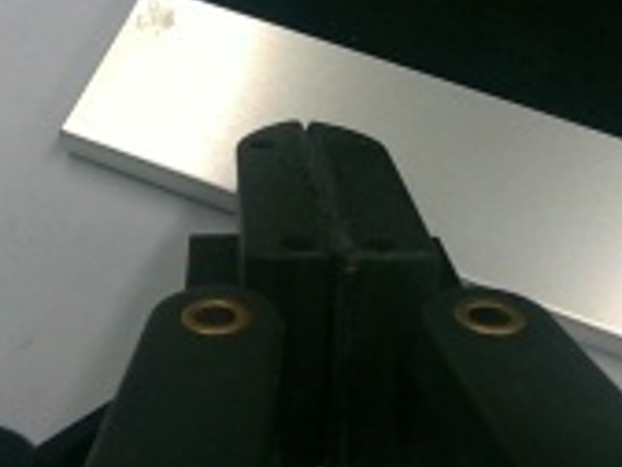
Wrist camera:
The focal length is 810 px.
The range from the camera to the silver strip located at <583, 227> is 10.4 cm.
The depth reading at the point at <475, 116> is 11.0 cm.
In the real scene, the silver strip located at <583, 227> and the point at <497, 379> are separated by 4.3 cm, point to point.
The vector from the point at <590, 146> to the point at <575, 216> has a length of 1.1 cm.
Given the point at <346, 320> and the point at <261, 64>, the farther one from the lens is the point at <261, 64>.
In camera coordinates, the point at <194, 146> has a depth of 11.0 cm.
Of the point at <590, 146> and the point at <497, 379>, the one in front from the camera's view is the point at <497, 379>.
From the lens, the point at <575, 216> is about 10.4 cm away.
